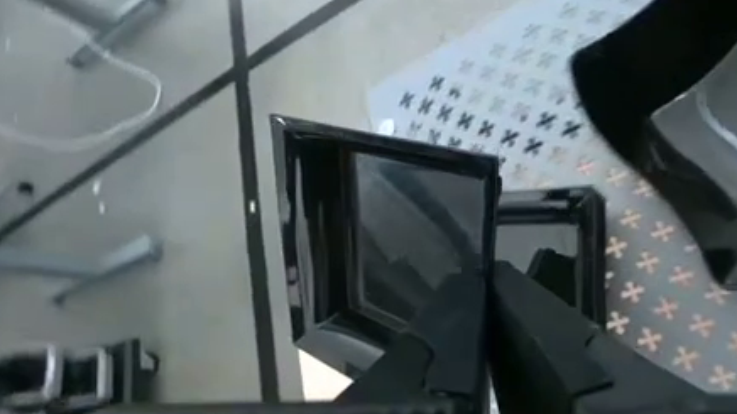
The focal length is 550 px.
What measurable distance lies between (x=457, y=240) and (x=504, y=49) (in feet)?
0.47

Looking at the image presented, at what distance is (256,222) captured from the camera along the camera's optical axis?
1.64m

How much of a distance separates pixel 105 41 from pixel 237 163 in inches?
52.21

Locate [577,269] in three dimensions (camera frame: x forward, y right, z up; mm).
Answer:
(170, 67, -20)

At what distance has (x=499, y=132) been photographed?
0.721ft

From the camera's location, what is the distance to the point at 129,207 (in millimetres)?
2052

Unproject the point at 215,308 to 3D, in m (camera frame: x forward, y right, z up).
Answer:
(1.637, -0.433, -0.290)

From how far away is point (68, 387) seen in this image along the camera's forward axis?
5.112 feet

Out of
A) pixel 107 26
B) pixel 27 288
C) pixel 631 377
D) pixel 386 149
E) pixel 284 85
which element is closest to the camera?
pixel 631 377

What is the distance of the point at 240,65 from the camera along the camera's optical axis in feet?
6.58

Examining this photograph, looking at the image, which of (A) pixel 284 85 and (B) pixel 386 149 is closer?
(B) pixel 386 149

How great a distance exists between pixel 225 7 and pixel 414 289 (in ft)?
7.44

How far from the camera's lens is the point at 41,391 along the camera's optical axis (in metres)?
1.51

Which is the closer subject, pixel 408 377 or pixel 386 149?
pixel 408 377

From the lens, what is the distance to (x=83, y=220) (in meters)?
2.21

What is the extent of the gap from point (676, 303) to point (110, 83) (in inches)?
104.32

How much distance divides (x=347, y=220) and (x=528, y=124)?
11.3 centimetres

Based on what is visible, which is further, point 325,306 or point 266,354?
point 266,354

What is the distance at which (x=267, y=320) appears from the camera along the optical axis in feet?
4.94

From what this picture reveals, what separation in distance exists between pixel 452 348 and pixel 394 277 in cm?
5.7

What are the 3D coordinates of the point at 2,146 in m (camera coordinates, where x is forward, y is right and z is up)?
(2.921, -1.826, 0.310)

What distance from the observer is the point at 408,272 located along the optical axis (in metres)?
0.12

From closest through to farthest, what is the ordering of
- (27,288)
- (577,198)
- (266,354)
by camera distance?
(577,198) < (266,354) < (27,288)
